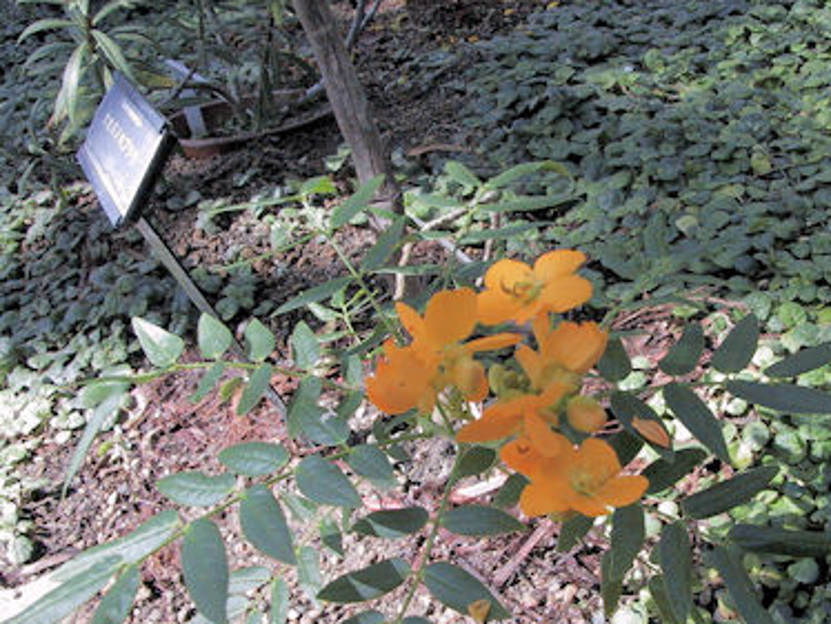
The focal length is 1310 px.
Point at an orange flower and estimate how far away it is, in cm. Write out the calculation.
Location: (434, 356)
Endpoints: (374, 405), (476, 316)
Span in pixels = sqrt((476 - 374)^2 + (405 - 316)^2) = 135 px
Actual span: about 4.7 cm
Depth = focal length * actual span / span in pixels = 1310 * 4.7 / 135 = 45.6 cm
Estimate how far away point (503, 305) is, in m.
0.465
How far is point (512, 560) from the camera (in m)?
0.732
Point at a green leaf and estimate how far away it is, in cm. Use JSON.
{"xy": [809, 403], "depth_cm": 48.0}
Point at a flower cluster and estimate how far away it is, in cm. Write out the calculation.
Location: (516, 380)
Endpoints: (443, 294), (618, 505)
Span in pixels = sqrt((618 - 443)^2 + (505 - 294)^2) = 274 px
Actual span: about 9.3 cm
Depth = focal length * actual span / span in pixels = 1310 * 9.3 / 274 = 44.5 cm
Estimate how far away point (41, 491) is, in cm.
91.5
